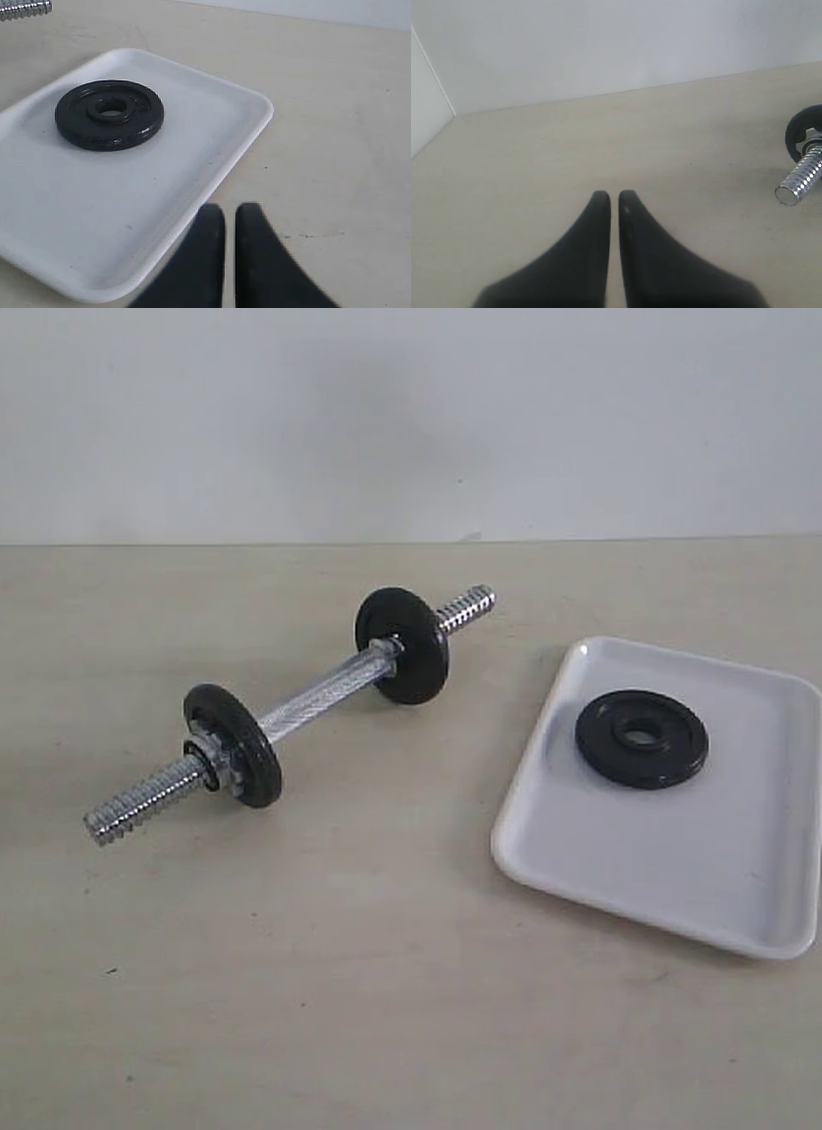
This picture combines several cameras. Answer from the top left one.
The estimated depth of the black plate at (109, 114) from the camera is 0.443 m.
The z-distance from the camera to the white tray at (13, 216) is 0.350 m.
How much farther the spot at (131, 107) is than the spot at (331, 201) from the camera: 0.058 m.
